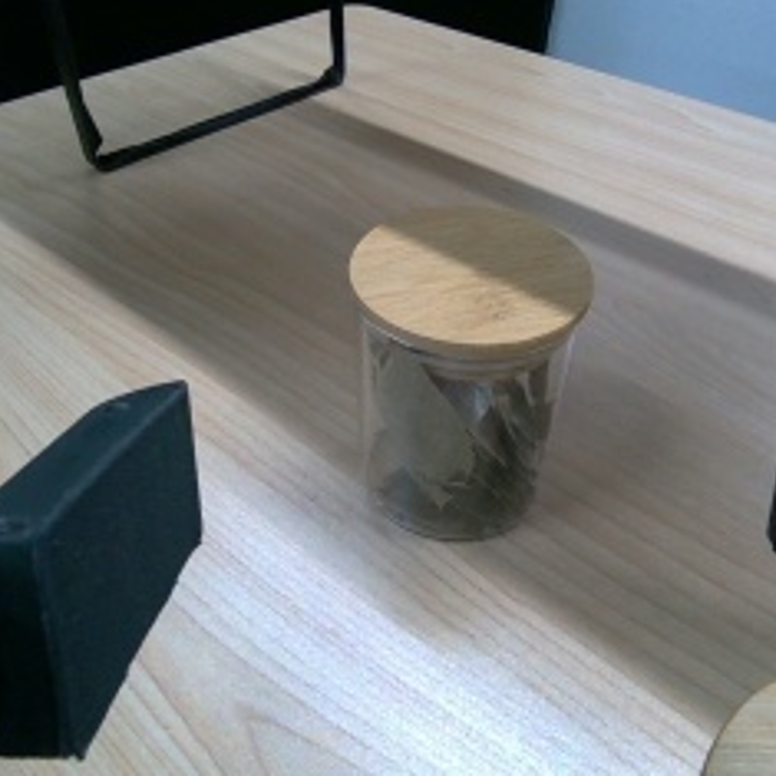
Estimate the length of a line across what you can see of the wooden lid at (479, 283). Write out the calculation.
Real size ≈ 6.5 cm
Edge pixels: (351, 283), (592, 283)
Apparent size = 592 - 351 = 241 px
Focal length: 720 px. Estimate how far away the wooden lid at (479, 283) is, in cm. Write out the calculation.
Depth = focal length * real size / apparent size = 720 * 6.5 / 241 = 19.4 cm
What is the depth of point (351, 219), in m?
0.382
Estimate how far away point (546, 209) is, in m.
0.395
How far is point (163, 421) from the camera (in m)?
0.088
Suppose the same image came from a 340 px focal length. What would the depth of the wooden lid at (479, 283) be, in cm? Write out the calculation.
Depth = focal length * real size / apparent size = 340 * 6.5 / 241 = 9.2 cm
